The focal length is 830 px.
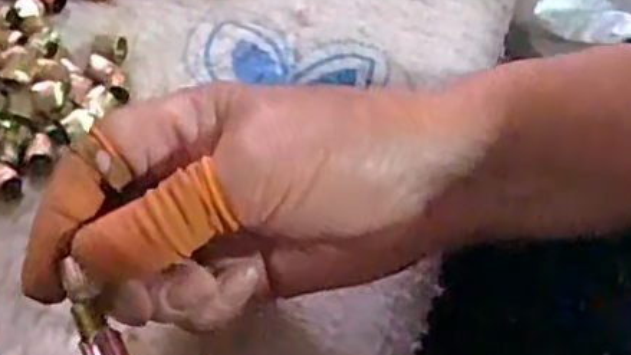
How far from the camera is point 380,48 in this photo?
383 millimetres

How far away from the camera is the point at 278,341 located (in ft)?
0.949

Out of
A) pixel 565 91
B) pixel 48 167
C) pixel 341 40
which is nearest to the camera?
pixel 565 91

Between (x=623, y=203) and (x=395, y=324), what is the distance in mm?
91

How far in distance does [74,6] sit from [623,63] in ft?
0.821

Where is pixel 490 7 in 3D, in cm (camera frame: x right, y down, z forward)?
(8.6, -8.4, 41.8)

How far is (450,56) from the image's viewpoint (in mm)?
389

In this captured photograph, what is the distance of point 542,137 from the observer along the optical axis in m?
0.252

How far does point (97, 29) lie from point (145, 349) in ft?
0.561

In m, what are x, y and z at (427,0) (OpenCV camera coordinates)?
(0.054, -0.087, 0.411)

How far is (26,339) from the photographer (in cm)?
27.4

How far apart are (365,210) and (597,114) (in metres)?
0.079

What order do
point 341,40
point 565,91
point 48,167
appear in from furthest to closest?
point 341,40
point 48,167
point 565,91

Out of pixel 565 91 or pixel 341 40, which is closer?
pixel 565 91

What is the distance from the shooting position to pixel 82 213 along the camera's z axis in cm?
24.5

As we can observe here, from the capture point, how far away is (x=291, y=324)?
11.51 inches

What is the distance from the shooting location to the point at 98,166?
9.69 inches

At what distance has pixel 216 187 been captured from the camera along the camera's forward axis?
0.227 metres

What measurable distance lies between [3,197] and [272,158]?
13.6 cm

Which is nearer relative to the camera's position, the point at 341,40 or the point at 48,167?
the point at 48,167

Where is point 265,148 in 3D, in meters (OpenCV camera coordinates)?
(-0.014, -0.008, 0.230)

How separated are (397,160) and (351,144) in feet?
0.045
